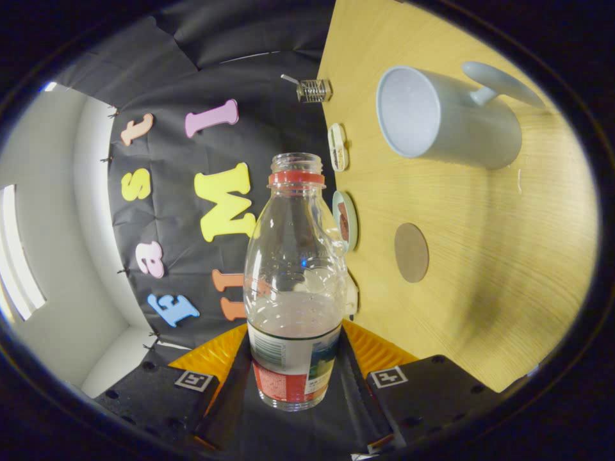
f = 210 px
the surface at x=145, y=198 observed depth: 0.922 m.
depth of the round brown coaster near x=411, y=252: 0.335 m.
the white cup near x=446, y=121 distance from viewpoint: 0.107 m.
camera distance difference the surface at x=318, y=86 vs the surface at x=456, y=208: 0.313 m.
